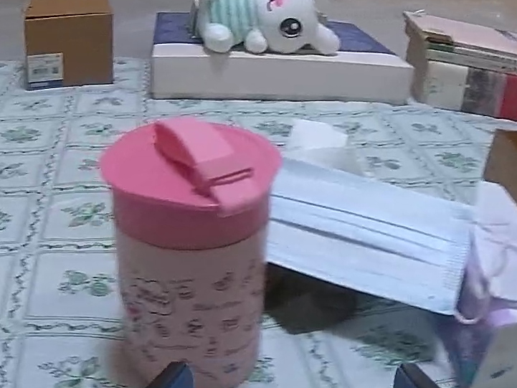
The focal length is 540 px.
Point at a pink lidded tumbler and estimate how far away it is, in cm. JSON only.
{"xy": [191, 256], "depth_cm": 24.9}
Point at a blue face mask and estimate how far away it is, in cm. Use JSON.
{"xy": [368, 238], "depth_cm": 35.5}
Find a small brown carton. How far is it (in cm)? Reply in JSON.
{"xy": [69, 37], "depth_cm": 62.5}
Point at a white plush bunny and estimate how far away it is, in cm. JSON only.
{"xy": [269, 8], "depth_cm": 64.1}
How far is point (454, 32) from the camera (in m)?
0.760
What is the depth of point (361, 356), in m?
0.344
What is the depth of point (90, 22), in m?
0.626
